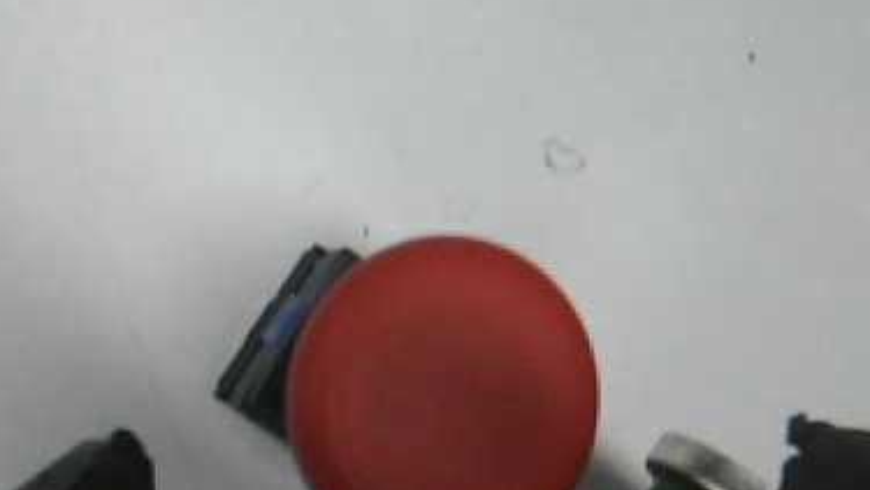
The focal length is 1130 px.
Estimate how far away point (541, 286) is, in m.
0.14
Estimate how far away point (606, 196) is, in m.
0.23
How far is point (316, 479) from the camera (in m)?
0.13
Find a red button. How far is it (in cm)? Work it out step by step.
Position in the image: (441, 412)
Edge pixels: (286, 400), (597, 400)
Apparent size = 597 - 286 = 311 px
Real size ≈ 3.8 cm
Depth = focal length * real size / apparent size = 1130 * 3.8 / 311 = 13.8 cm
